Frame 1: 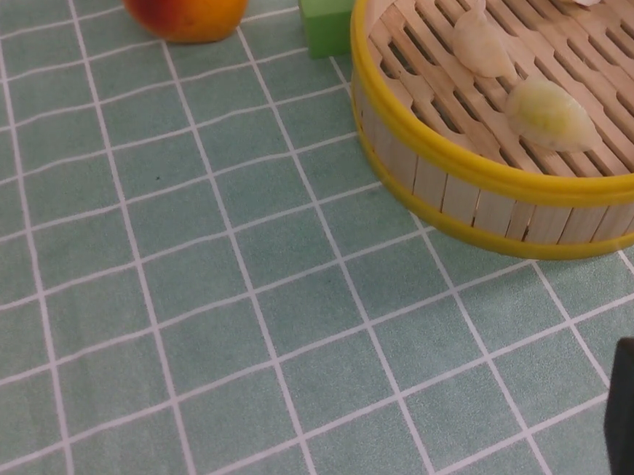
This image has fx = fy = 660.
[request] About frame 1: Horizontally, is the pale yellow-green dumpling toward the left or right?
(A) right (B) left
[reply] A
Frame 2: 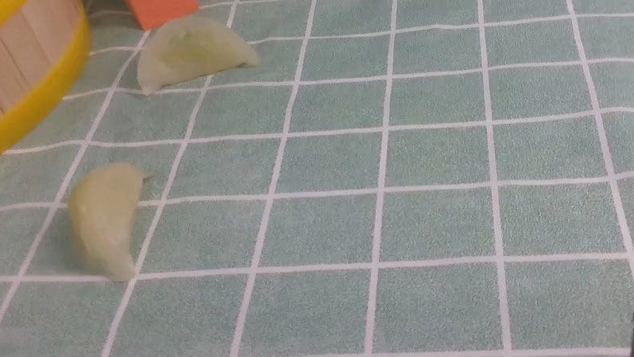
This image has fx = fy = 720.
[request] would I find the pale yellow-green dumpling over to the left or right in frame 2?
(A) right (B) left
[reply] B
